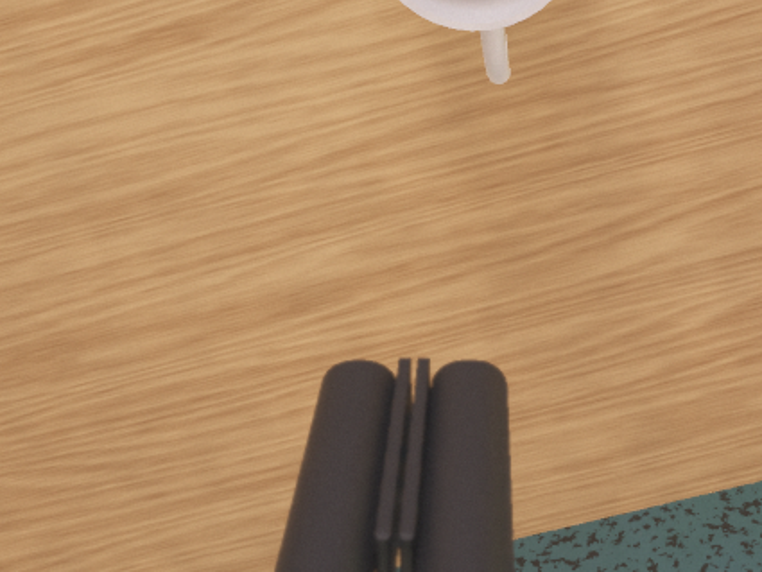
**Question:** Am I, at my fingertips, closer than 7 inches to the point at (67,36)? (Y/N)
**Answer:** N

